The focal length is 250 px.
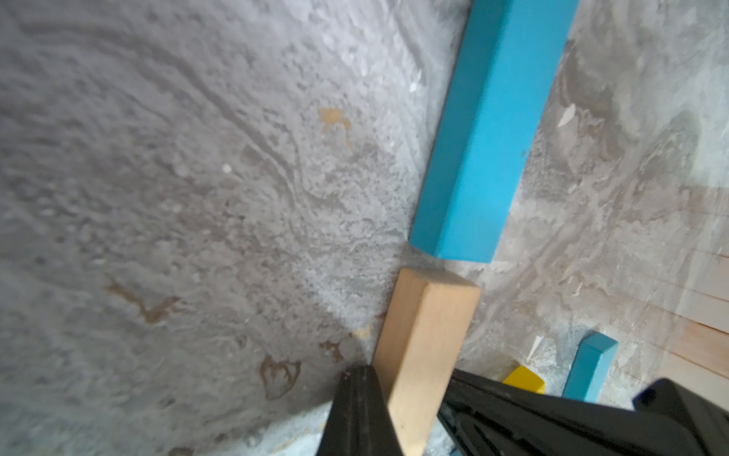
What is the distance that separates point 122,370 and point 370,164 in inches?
3.10

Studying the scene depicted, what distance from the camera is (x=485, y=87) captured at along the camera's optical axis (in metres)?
0.070

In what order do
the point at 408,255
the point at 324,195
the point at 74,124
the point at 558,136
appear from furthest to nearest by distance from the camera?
1. the point at 558,136
2. the point at 408,255
3. the point at 324,195
4. the point at 74,124

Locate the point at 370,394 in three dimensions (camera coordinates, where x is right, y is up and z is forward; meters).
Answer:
(0.004, -0.045, 0.076)

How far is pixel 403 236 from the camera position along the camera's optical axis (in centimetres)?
8.9

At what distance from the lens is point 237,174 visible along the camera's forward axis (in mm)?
60

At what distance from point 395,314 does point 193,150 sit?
7.4cm

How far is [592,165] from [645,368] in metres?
0.436

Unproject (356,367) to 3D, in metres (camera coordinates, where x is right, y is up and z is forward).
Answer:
(0.000, -0.044, 0.089)

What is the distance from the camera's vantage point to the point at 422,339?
8.5cm

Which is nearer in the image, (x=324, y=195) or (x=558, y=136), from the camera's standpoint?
(x=324, y=195)

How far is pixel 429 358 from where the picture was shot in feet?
0.292

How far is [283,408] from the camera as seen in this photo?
85 millimetres

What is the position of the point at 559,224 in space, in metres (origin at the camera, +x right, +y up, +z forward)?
(0.109, 0.004, 0.138)

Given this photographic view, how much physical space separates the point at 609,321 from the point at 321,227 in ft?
0.953

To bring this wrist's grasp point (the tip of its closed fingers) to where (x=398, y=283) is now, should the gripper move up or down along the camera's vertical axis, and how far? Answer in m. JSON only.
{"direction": "up", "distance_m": 0.034}

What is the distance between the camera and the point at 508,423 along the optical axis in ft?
0.296

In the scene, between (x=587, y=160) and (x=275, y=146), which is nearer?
(x=275, y=146)

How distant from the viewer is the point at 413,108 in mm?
77

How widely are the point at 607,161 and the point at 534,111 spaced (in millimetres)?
105

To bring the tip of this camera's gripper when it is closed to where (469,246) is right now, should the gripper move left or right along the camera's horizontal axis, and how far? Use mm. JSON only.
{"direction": "right", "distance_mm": 37}

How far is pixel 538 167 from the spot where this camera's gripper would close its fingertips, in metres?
0.114

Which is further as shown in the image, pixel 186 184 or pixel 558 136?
pixel 558 136

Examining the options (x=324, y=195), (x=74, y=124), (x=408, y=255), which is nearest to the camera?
(x=74, y=124)

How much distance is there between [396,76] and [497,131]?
0.033 metres

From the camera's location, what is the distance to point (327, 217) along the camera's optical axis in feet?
0.242

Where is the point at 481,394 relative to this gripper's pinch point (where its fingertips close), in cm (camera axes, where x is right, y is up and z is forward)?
(4.8, -0.8, 0.4)
